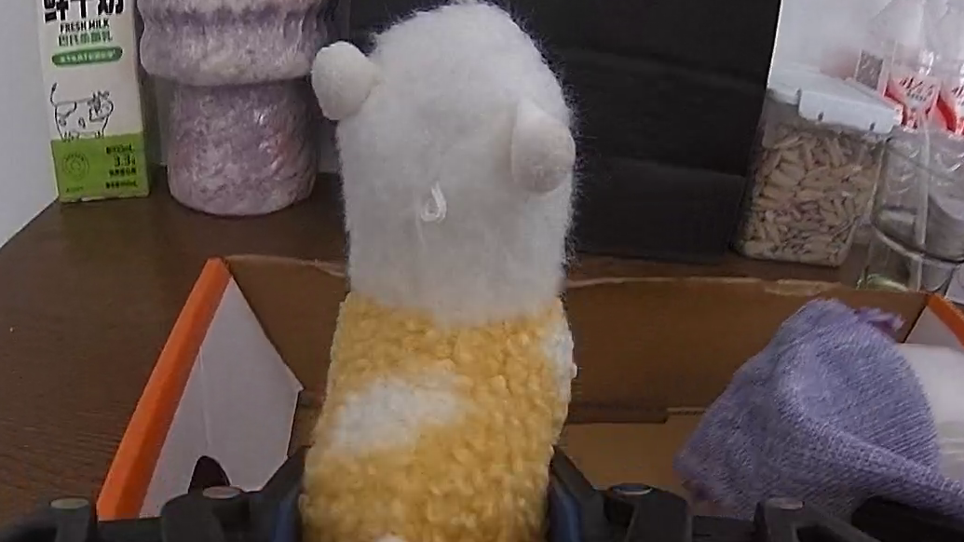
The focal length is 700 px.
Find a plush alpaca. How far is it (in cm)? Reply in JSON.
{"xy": [449, 337], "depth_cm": 13.3}
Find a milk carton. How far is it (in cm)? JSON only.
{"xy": [90, 39], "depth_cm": 40.4}
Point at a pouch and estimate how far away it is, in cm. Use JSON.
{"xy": [821, 421], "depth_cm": 17.5}
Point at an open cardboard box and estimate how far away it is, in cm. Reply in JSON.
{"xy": [165, 384], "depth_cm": 19.0}
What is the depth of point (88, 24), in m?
0.399
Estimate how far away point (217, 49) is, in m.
0.375
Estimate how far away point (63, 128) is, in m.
0.429
